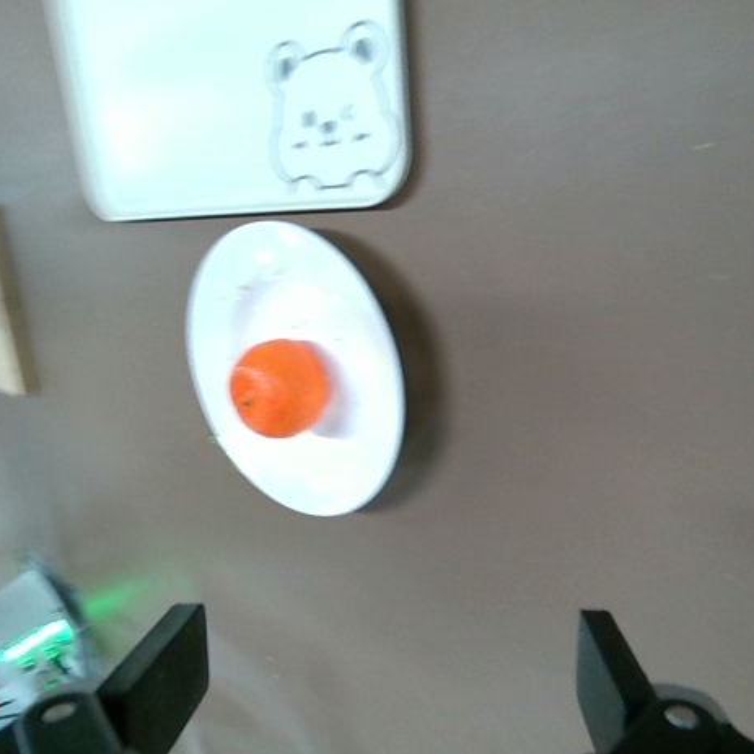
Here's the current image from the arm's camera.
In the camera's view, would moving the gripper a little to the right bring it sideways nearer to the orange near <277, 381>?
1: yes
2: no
2
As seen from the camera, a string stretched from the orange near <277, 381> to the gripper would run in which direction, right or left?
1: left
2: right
2
